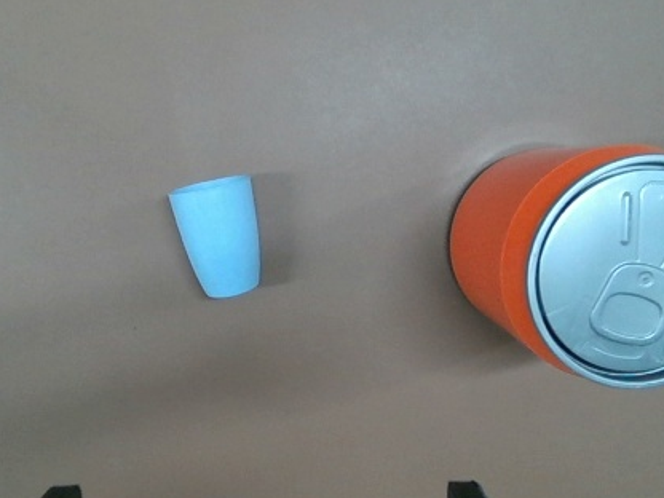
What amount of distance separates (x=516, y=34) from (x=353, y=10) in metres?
0.157

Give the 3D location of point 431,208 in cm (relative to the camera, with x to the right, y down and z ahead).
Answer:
(9.9, -4.0, 62.3)

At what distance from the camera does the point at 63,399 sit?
640 mm

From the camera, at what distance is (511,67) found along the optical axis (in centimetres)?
60.4

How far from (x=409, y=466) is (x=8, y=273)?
46.8cm

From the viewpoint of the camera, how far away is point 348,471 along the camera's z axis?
661mm

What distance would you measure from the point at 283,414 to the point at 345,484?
0.105 metres

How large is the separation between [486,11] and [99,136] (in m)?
0.392

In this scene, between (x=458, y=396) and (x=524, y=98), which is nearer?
(x=524, y=98)

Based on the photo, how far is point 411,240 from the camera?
0.627 meters

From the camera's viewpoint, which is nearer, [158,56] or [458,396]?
[158,56]

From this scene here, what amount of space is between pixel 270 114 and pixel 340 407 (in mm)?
311

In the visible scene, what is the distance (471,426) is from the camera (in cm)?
65.8

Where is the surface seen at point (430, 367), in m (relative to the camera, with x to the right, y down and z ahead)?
(0.102, 0.125, 0.647)

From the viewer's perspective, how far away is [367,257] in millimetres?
629

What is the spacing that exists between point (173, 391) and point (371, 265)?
24.7 centimetres

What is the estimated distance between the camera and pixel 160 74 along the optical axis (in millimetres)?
596

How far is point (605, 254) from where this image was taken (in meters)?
0.446

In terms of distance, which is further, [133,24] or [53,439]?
[53,439]

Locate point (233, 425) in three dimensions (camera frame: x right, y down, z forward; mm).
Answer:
(-105, 188, 650)

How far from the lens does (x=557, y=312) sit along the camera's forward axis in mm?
452
